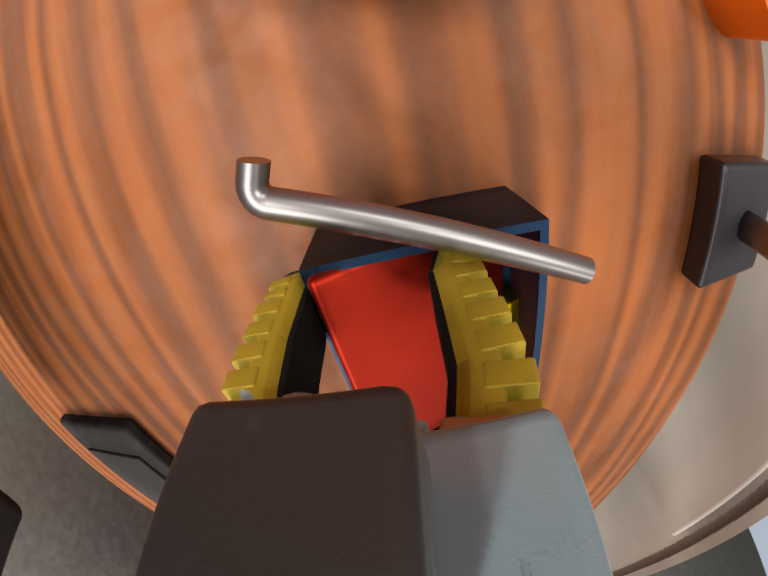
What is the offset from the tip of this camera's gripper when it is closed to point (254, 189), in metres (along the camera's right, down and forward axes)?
(-0.032, -0.027, -0.063)

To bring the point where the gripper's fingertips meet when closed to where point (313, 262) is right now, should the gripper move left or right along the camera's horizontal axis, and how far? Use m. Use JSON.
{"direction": "left", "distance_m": 0.025}

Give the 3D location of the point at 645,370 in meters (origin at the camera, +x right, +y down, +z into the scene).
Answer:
(0.266, 0.084, 0.248)

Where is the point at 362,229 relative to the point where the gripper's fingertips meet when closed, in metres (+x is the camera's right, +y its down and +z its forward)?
(-0.003, -0.016, -0.056)

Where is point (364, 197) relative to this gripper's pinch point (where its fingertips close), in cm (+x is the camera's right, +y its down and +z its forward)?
(-0.7, -4.6, 1.6)

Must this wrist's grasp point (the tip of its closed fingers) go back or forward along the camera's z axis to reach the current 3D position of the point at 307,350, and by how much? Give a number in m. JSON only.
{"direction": "back", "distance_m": 0.029}

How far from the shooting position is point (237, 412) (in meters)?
0.04

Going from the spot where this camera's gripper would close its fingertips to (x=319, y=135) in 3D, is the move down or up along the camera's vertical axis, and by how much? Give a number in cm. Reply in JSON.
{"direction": "up", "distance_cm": 7.3}

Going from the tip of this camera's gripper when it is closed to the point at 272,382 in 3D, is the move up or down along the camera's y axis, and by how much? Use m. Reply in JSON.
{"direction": "down", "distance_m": 0.027}

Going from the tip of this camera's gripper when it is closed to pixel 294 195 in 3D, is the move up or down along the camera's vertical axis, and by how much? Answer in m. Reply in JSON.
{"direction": "up", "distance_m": 0.025}

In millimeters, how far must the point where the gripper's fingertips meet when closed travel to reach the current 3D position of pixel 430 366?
56

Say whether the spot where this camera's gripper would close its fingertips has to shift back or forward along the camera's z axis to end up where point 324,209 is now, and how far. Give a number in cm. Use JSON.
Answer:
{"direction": "back", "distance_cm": 5.9}

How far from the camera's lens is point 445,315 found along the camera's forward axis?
97mm

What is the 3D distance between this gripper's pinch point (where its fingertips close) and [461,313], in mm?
57

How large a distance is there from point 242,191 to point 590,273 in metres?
0.11

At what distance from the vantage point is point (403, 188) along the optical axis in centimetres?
15.6

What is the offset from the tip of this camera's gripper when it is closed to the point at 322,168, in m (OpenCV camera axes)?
(-0.027, -0.059, 0.007)

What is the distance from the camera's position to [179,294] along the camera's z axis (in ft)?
0.61
